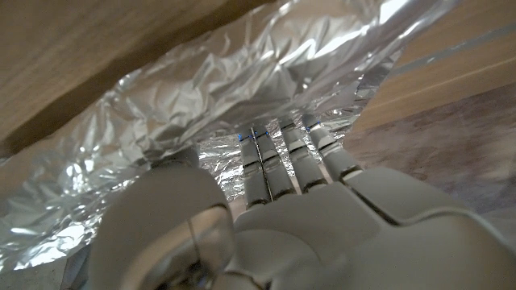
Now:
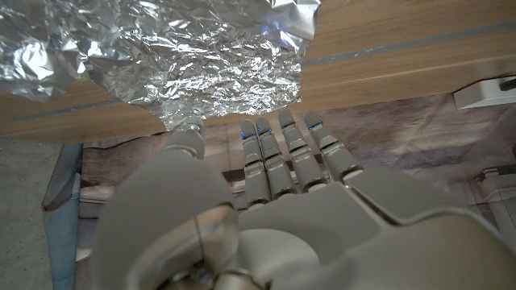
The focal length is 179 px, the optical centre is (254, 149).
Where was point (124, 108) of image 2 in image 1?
hidden
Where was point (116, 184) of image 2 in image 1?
hidden
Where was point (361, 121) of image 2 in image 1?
[423, 138]
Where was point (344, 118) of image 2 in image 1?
[396, 139]
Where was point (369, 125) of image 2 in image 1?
[438, 141]
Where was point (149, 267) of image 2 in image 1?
on the gripper
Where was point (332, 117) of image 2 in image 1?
[377, 141]
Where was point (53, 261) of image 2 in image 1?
out of view
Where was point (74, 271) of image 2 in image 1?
out of view
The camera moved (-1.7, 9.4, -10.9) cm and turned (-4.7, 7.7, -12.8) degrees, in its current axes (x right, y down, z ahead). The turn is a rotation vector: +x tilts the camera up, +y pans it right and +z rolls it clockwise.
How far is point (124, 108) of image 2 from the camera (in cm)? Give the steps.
Same point in image 1: hidden, so can't triangulate
Depth by eye ≈ 42.8 cm
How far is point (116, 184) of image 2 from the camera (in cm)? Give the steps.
Same point in image 1: hidden, so can't triangulate
Depth by eye ≈ 70.0 cm
